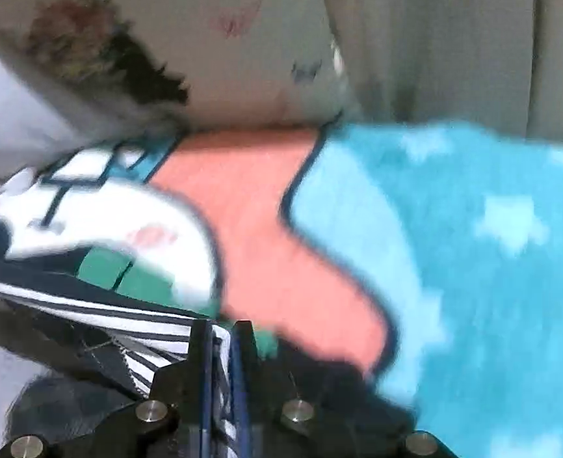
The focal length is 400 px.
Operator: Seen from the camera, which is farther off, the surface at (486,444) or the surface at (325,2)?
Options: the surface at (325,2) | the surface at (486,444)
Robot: the surface at (325,2)
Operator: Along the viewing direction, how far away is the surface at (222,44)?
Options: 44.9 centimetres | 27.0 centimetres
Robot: 27.0 centimetres
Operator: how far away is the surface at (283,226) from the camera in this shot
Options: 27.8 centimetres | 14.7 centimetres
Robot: 27.8 centimetres
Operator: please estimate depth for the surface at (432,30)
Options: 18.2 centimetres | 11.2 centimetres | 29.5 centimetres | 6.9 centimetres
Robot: 29.5 centimetres
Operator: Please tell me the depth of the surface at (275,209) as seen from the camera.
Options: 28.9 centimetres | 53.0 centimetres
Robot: 28.9 centimetres
